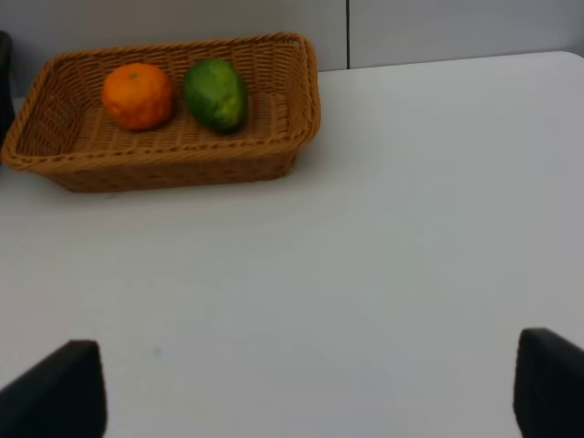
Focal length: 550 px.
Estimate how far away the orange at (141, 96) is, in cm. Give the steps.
Real span ≈ 7.2 cm
Endpoints: (102, 96), (172, 96)
Apparent span = 172 - 102 = 70 px
Depth = focal length · real span / apparent span = 550 · 7.2 / 70 = 56.6 cm
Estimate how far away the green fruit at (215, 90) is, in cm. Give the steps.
Real span ≈ 7.6 cm
Endpoints: (215, 59), (215, 130)
Apparent span = 130 - 59 = 71 px
Depth = focal length · real span / apparent span = 550 · 7.6 / 71 = 58.9 cm
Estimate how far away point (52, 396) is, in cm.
9.7
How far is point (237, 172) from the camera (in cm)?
51.5
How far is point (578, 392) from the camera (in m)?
0.095
